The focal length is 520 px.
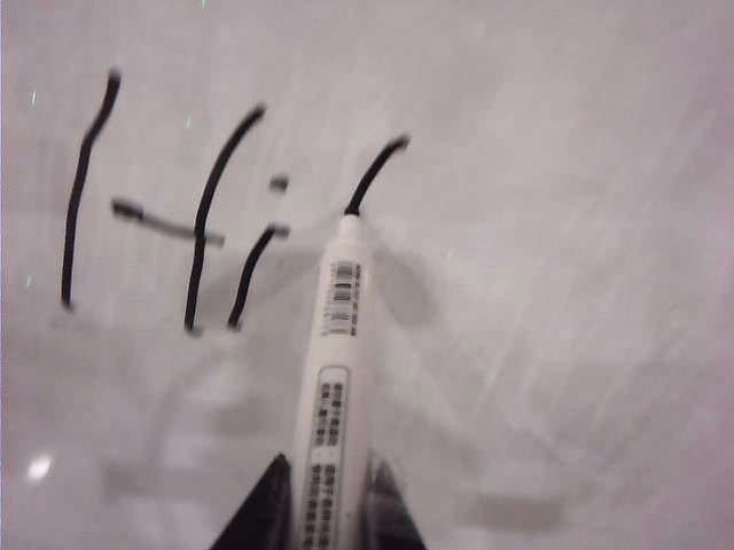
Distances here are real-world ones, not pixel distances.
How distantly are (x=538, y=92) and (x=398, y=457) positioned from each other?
0.14 m

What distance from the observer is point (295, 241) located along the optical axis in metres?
0.17

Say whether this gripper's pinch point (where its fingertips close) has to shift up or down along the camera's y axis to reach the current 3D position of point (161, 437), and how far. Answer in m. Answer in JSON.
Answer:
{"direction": "down", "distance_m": 0.027}

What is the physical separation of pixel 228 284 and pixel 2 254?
0.08 m

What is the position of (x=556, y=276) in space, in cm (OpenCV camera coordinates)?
(5.7, 0.1, 16.3)

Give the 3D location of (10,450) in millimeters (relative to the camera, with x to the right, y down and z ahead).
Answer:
(-149, 73, 215)

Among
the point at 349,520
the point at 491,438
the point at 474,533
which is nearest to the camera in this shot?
the point at 349,520

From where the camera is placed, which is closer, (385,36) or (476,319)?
(385,36)

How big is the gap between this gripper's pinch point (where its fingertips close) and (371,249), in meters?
0.08

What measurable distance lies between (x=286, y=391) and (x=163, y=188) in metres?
0.08

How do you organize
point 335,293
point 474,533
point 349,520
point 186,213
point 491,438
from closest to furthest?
point 349,520 < point 335,293 < point 186,213 < point 491,438 < point 474,533

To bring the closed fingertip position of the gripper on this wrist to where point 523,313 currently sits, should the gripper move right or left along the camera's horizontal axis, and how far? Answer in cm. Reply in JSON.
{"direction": "right", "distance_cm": 5.7}

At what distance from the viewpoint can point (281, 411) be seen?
19.4 centimetres

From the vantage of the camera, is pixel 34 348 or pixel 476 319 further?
pixel 34 348

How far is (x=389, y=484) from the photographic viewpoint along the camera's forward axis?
0.294 feet

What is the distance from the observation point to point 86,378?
0.640 feet

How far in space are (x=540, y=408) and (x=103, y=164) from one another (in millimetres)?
164

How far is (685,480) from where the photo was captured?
190 mm

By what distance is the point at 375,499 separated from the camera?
86 millimetres

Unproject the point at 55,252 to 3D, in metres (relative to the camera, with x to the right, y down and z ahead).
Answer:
(-0.106, -0.007, 0.174)

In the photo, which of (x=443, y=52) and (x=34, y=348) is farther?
(x=34, y=348)

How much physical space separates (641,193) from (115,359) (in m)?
0.18

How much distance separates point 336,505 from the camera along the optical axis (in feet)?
0.28

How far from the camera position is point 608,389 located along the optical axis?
17.7 centimetres

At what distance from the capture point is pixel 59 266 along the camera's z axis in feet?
0.58

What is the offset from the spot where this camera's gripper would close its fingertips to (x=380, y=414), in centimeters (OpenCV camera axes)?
(1.1, 1.4, 9.5)

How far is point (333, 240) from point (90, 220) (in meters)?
0.08
